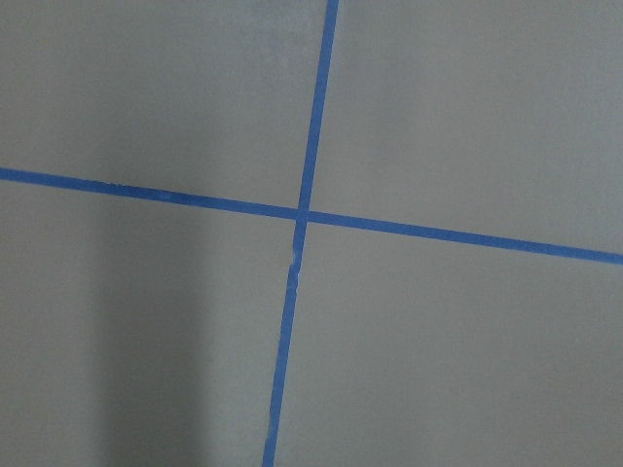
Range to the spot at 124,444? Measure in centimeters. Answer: In this image, the depth of the spot at 124,444 is roughly 39 centimeters.
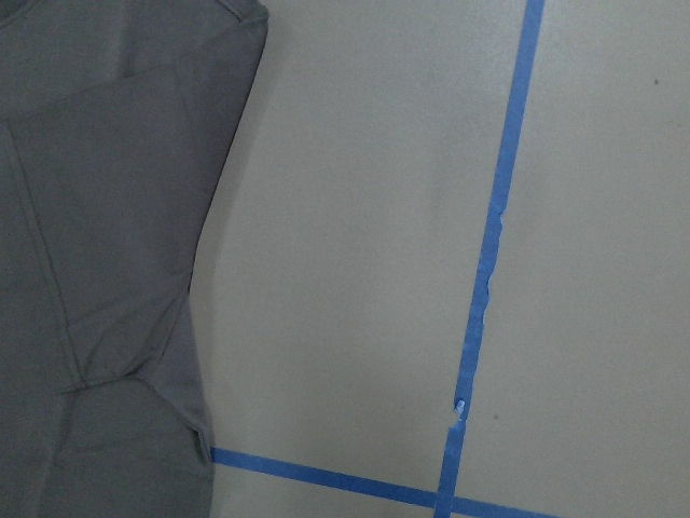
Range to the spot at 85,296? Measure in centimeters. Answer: In this image, the depth of the spot at 85,296 is roughly 31 centimeters.
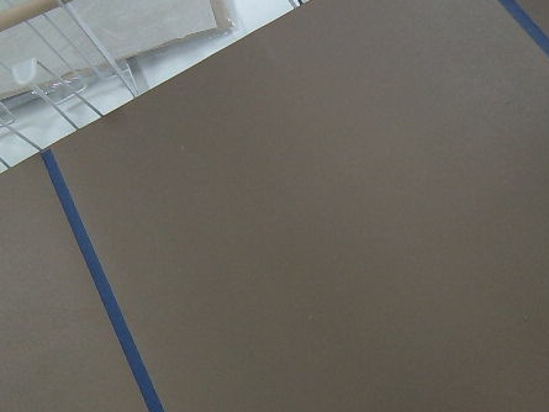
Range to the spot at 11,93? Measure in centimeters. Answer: In this image, the depth of the spot at 11,93 is roughly 62 centimeters.
